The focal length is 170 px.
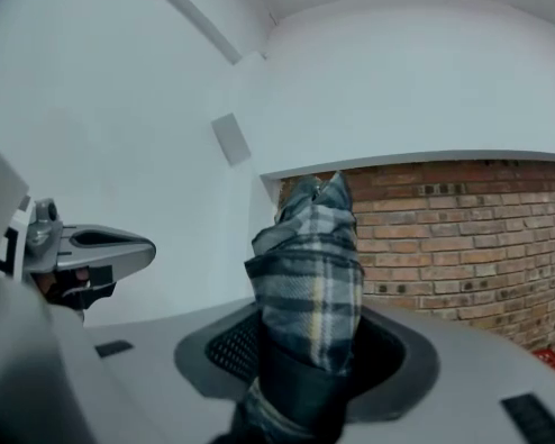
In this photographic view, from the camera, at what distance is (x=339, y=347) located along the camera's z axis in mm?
67

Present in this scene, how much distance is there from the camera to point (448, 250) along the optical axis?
1.557 ft

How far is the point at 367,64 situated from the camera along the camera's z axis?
22.72 inches

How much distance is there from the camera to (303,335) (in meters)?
0.070

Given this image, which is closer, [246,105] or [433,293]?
[433,293]

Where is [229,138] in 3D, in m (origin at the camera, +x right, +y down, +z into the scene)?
(-0.235, -0.390, 0.752)

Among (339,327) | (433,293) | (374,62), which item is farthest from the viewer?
(374,62)

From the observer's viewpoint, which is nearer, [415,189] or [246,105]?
[415,189]

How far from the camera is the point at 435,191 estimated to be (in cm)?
52.6

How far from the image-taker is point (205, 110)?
71.0 centimetres

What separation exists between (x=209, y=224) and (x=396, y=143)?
84.6 centimetres

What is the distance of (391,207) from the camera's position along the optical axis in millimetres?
622

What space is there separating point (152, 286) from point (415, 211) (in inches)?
41.14

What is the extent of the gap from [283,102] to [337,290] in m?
0.983

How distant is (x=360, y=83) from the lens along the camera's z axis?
59.1 centimetres

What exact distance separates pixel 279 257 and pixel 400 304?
2.478 ft

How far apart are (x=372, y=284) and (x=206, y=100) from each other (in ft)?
3.780

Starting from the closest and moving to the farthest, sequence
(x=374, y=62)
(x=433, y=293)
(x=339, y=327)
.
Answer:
(x=339, y=327)
(x=433, y=293)
(x=374, y=62)

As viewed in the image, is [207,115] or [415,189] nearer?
[415,189]

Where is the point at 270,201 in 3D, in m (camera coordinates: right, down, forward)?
(-0.039, -0.106, 0.892)

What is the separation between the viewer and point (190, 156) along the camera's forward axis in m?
0.671

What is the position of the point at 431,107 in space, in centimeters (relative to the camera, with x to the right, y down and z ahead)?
(60.5, -46.4, 42.5)

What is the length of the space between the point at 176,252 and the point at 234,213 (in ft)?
0.974
